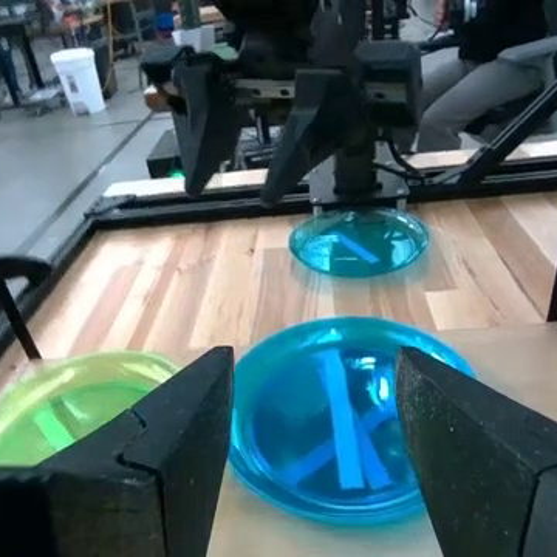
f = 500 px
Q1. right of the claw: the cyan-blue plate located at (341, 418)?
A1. yes

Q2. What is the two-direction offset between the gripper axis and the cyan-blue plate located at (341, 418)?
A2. right 0.030 meters and down 0.129 meters

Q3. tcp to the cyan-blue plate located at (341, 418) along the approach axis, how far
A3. around 0.166 meters

